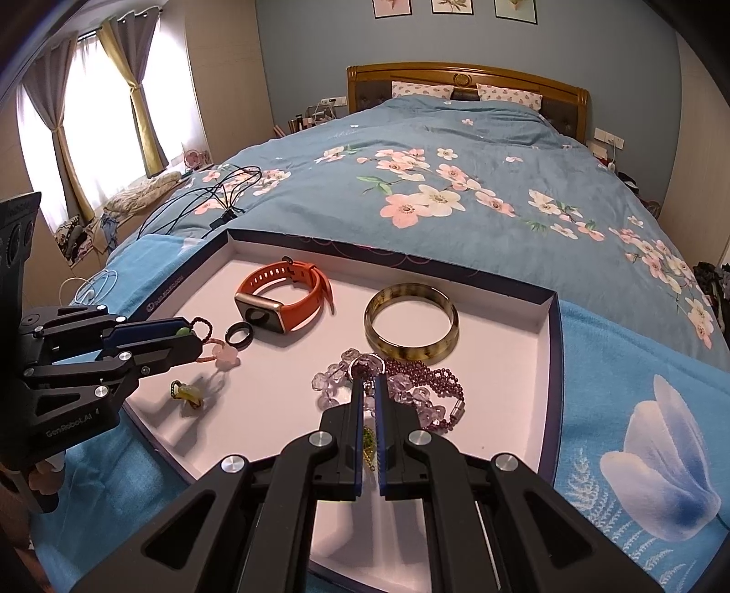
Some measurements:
1. Between the orange smartwatch and the tray, which is nearer the lens?
Should be the tray.
2. From this photo, how wide is the orange smartwatch?
2.7 inches wide.
